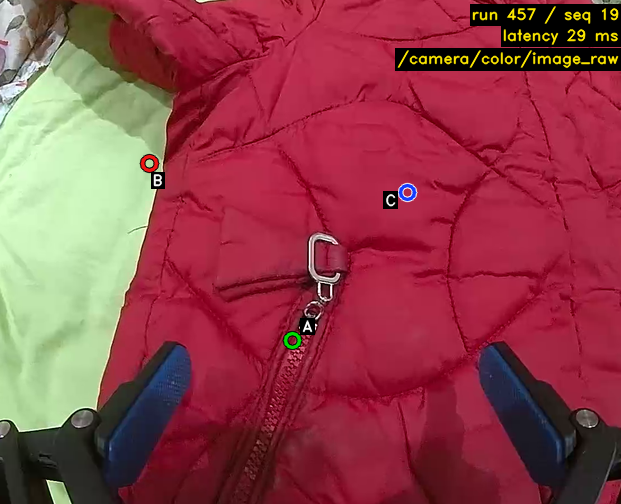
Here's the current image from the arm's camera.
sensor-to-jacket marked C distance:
16cm
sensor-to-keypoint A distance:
14cm
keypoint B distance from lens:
21cm
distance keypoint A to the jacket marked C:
9cm
